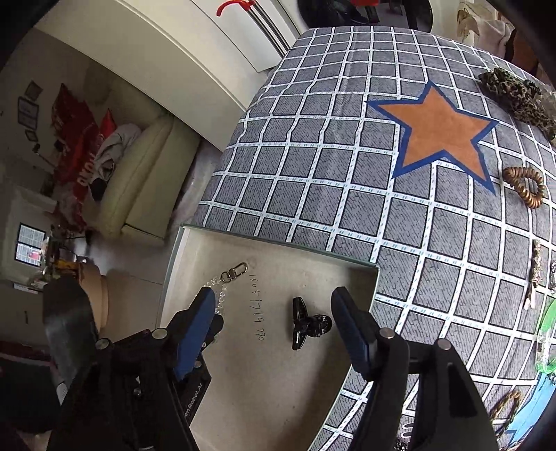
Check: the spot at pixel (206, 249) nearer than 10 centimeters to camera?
no

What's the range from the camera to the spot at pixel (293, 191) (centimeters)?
21.1 centimeters

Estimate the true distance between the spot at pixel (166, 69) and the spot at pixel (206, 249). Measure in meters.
0.653 meters

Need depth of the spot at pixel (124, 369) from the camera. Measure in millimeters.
58 millimeters

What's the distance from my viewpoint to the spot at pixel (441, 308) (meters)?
0.118 meters

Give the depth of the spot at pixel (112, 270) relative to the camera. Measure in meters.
1.607 meters

